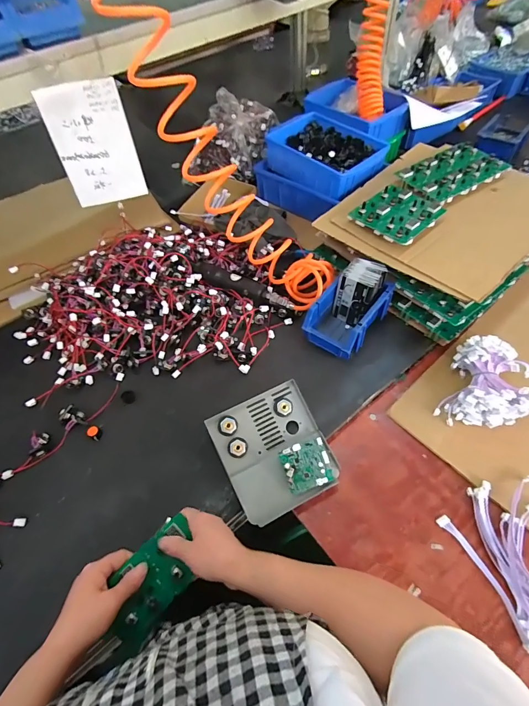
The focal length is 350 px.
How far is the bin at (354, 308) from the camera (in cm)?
64.6
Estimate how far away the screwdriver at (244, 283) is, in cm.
70.9
